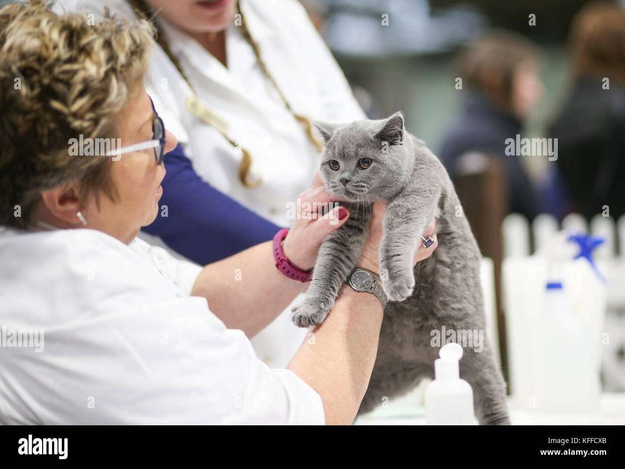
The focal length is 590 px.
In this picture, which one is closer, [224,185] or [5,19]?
[5,19]

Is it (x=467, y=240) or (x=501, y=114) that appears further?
(x=501, y=114)

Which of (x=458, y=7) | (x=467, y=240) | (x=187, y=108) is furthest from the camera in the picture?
(x=458, y=7)

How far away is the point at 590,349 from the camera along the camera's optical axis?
1.29 metres

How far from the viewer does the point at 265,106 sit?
1.37 meters

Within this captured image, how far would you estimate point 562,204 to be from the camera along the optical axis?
149 inches

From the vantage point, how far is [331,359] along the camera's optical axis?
2.90 ft

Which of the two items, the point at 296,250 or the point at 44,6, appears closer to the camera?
the point at 44,6

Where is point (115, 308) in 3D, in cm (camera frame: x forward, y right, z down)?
(72, -24, 9)

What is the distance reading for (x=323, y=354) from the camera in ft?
2.91

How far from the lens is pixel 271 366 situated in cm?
124

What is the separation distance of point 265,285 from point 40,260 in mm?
477

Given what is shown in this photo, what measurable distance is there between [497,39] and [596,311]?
2226 mm

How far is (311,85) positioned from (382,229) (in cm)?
63

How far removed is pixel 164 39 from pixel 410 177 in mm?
648

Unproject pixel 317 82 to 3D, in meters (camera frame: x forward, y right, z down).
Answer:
(1.49, 0.01, -0.38)

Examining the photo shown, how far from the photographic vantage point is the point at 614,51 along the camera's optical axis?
2.68 meters

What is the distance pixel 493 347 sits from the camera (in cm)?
114

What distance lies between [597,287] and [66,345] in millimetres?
1180

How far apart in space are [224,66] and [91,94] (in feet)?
2.23

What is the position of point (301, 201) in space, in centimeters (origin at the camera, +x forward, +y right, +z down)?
(107, -2, -6)

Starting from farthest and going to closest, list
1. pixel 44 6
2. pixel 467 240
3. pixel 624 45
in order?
pixel 624 45 > pixel 467 240 > pixel 44 6

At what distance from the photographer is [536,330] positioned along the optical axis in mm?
1339
